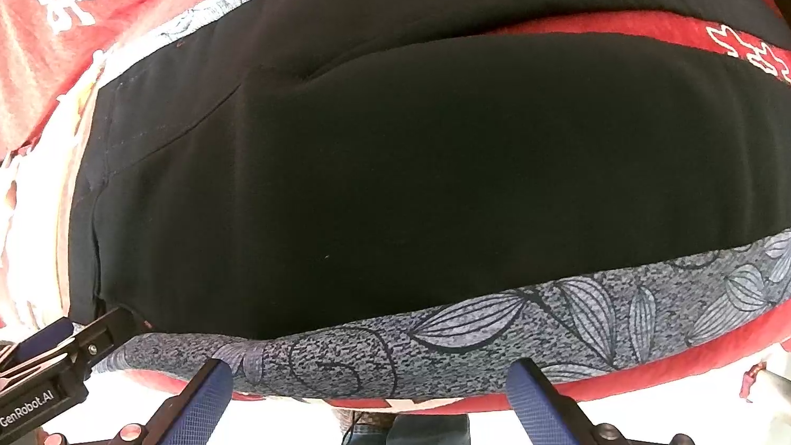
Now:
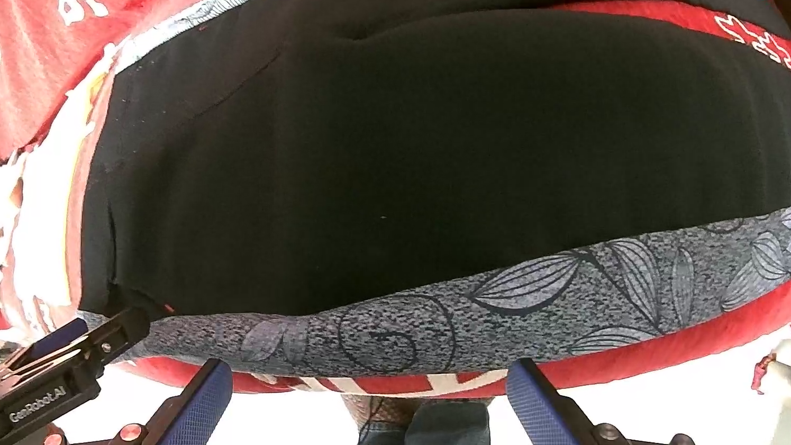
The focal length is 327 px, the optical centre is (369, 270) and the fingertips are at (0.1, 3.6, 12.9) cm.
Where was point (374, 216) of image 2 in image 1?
[319, 256]
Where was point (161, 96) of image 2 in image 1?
[141, 116]
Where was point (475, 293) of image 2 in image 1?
[415, 330]
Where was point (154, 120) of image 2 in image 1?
[133, 142]
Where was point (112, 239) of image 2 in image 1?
[97, 256]
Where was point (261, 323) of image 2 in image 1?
[224, 346]
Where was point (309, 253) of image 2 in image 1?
[266, 283]
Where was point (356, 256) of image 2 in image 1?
[307, 288]
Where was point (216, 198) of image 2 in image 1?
[186, 225]
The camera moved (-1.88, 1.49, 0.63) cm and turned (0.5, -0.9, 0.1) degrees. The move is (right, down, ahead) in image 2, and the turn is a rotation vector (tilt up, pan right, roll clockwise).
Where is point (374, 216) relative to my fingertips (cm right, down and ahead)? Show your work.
In image 1: (319, 256)
Lens distortion: small
With the camera's turn undone = (319, 256) rotated by (-0.5, 0.9, -0.1) degrees = (324, 259)
Parallax in x = 324 - 374 = -50 px
Pixels from centre = 324 - 369 = -45 px
Depth = (focal length · move right - pixels from centre · move ahead) / parallax = (327 · (-1.88) - (-45) · 0.63) / (-50) = (-614.76 - (-28.35)) / (-50) = -586.41 / (-50) = 11.7 cm
Right of the camera = (x - centre x) · depth / focal length = (374 - 369) · 11.7 / 327 = 0.2 cm
Down from the camera = (y - centre y) · depth / focal length = (216 - 270) · 11.7 / 327 = -1.9 cm
From the fingertips = (right, down, depth) - fingertips = (0.2, -1.9, 11.7) - (0.1, 3.6, 12.9) = (0.1, -5.5, -1.2) cm
Between the fingers? no
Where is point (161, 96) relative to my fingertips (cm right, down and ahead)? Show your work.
In image 1: (141, 116)
Lens distortion: too large to triangulate
Depth ≈ 19.2 cm
Right of the camera ≈ -16.5 cm
Down from the camera ≈ -13.8 cm
From the fingertips = (right, down, depth) - fingertips = (-16.5, -13.8, 19.2) - (0.1, 3.6, 12.9) = (-16.6, -17.4, 6.3) cm
Between the fingers? no
